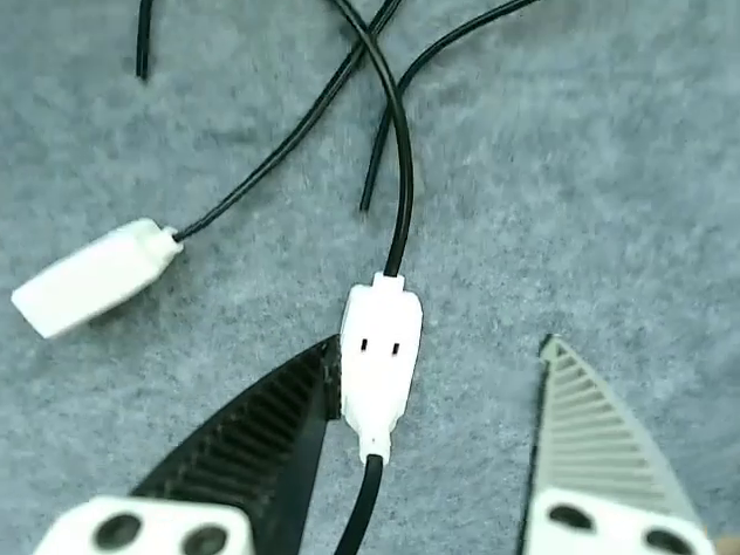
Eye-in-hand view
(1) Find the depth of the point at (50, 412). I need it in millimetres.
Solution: ~222mm
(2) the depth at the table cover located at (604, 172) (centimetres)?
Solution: ~19.9cm
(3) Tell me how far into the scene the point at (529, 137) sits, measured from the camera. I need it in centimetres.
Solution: ~19.5cm
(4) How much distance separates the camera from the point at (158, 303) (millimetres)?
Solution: ~210mm
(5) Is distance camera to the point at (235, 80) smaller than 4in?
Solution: no
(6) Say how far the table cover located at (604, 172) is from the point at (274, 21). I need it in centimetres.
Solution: ~13.1cm
